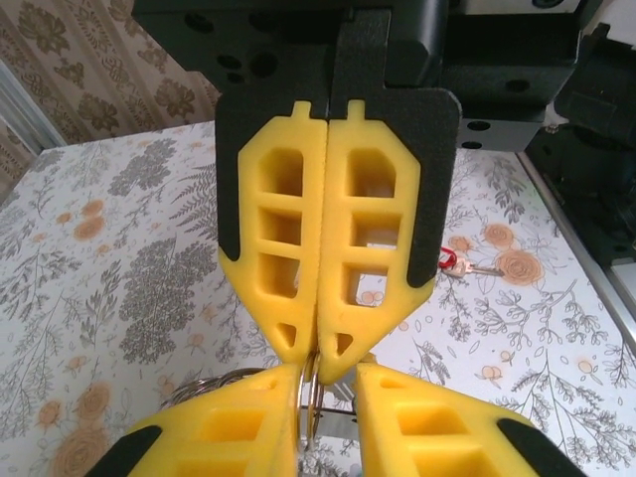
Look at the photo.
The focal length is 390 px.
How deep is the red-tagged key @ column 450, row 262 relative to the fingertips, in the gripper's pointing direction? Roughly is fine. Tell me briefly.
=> Still 247 millimetres.
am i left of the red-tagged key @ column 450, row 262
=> Yes
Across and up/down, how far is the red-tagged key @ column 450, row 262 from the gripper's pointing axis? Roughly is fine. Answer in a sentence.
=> Move the gripper 118 millimetres to the right and 106 millimetres down.
